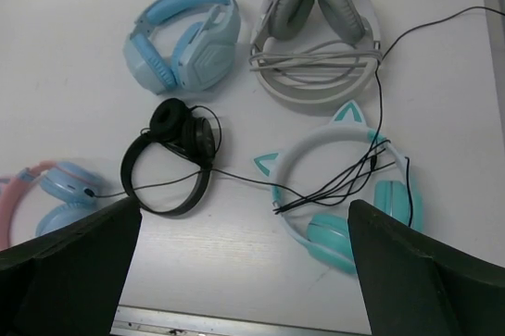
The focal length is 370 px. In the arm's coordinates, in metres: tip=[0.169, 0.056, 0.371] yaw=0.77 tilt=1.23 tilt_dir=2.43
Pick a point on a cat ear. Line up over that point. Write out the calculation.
Cat ear: pixel (350, 112)
Going straight down, the gripper lands at: (320, 266)
Gap right in the picture ≈ 0.055 m
Gap up in the picture ≈ 0.208 m
Picture right, in the arm's axes = (cos(yaw), sin(yaw)) = (cos(0.77), sin(0.77)) = (0.718, 0.696)
Picture up, in the arm's axes = (-sin(yaw), cos(yaw)) = (-0.696, 0.718)
Move = gap right × picture right + gap up × picture up = 0.055 × (0.718, 0.696) + 0.208 × (-0.696, 0.718) = (-0.105, 0.188) m
New position = tip + move = (0.169, 0.056) + (-0.105, 0.188) = (0.064, 0.244) m
Length of the move = √((-0.105)² + 0.188²) = 0.215 m
Already lined up (within 0.02 m)? 0.215 ≥ 0.02, so no
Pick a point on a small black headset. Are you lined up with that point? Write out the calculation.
Small black headset: pixel (185, 134)
Going straight down, the gripper lands at: (320, 266)
Gap right in the picture ≈ -0.172 m
Gap up in the picture ≈ 0.178 m
Picture right, in the arm's axes = (cos(yaw), sin(yaw)) = (cos(0.77), sin(0.77)) = (0.718, 0.696)
Picture up, in the arm's axes = (-sin(yaw), cos(yaw)) = (-0.696, 0.718)
Move = gap right × picture right + gap up × picture up = -0.172 × (0.718, 0.696) + 0.178 × (-0.696, 0.718) = (-0.247, 0.008) m
New position = tip + move = (0.169, 0.056) + (-0.247, 0.008) = (-0.078, 0.064) m
Length of the move = √((-0.247)² + 0.008²) = 0.247 m
Lined up (within 0.02 m)? 0.247 ≥ 0.02, so no
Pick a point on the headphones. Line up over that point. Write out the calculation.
Headphones: pixel (202, 58)
Going straight down, the gripper lands at: (320, 266)
Gap right in the picture ≈ -0.150 m
Gap up in the picture ≈ 0.294 m
Picture right, in the arm's axes = (cos(yaw), sin(yaw)) = (cos(0.77), sin(0.77)) = (0.718, 0.696)
Picture up, in the arm's axes = (-sin(yaw), cos(yaw)) = (-0.696, 0.718)
Move = gap right × picture right + gap up × picture up = -0.150 × (0.718, 0.696) + 0.294 × (-0.696, 0.718) = (-0.312, 0.107) m
New position = tip + move = (0.169, 0.056) + (-0.312, 0.107) = (-0.143, 0.163) m
Length of the move = √((-0.312)² + 0.107²) = 0.330 m
Already lined up (within 0.02 m)? 0.330 ≥ 0.02, so no
